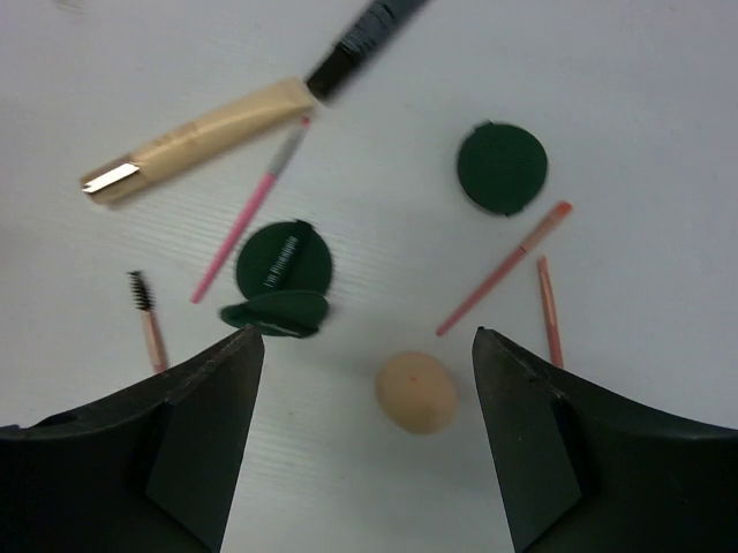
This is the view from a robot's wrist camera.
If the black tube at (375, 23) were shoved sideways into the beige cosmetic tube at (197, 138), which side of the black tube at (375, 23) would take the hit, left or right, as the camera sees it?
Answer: Left
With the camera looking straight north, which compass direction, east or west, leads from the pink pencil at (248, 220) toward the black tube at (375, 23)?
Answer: East
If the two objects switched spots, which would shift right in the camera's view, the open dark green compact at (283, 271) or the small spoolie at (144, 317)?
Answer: The small spoolie
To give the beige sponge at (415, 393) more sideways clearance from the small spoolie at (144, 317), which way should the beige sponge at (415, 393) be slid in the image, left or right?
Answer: Right
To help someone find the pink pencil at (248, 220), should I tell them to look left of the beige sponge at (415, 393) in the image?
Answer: Yes
